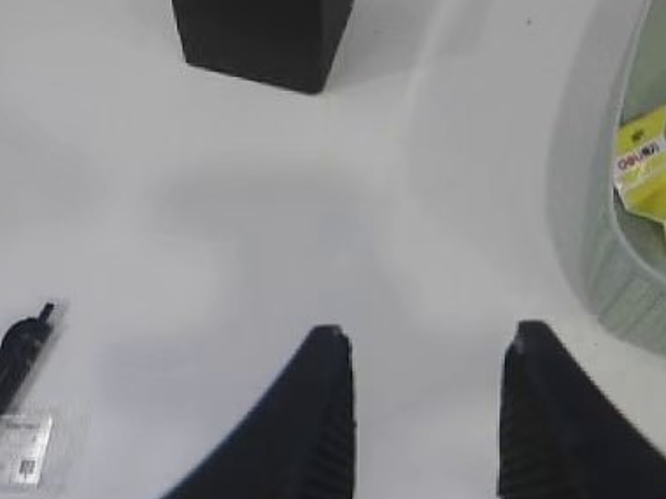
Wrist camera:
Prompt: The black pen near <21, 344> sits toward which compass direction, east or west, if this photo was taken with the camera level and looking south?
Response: east

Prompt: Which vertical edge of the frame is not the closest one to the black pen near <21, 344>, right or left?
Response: right

